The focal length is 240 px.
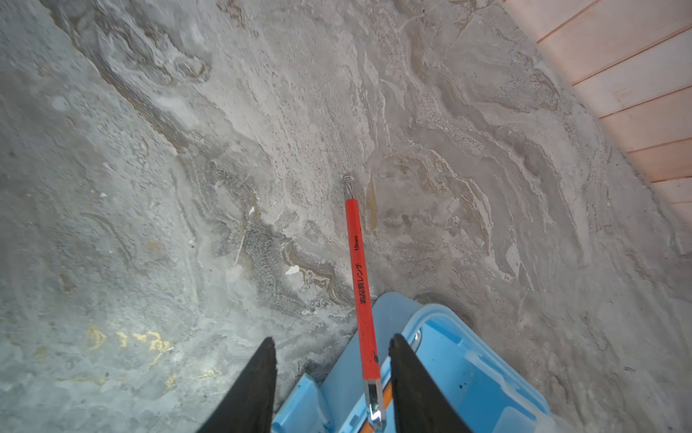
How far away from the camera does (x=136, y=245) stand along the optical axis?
19.4 cm

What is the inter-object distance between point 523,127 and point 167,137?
1.251 feet

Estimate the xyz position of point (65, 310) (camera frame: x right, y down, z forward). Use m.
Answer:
(-0.199, 0.069, 0.181)

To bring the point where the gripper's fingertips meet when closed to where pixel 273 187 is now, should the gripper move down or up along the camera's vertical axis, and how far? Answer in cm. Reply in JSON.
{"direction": "up", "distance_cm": 7.2}

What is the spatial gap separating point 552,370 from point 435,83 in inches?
13.61

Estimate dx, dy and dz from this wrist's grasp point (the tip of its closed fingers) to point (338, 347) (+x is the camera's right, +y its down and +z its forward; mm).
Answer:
(10, 69, 135)

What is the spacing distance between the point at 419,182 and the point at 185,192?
0.222 m

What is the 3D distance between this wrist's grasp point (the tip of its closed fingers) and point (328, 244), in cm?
13.7

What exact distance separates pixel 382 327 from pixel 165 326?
0.176 m

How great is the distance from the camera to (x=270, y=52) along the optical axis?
0.732 ft

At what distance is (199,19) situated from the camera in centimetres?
21.0

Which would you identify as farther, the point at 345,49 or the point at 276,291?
the point at 345,49

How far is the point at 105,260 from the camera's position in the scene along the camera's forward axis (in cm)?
18.8

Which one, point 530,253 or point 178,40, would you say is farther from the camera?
point 530,253

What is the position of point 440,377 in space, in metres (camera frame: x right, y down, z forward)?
(0.117, 0.160, 0.251)

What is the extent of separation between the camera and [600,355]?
1.012 ft

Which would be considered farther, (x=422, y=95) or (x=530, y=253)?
(x=530, y=253)

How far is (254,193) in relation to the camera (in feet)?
0.708

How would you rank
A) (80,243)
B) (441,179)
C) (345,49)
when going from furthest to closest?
(441,179), (345,49), (80,243)

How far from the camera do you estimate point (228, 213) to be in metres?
0.210

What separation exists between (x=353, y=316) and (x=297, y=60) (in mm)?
236

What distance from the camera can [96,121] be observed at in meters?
0.190

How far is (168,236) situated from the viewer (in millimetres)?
199

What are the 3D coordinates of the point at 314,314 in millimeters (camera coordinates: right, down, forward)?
(-14, 88, 225)

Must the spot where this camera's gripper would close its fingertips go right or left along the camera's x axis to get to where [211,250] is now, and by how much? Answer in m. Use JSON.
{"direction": "left", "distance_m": 0.099}

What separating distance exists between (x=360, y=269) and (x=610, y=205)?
14.93 inches

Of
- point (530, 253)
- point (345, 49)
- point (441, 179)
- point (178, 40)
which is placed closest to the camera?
point (178, 40)
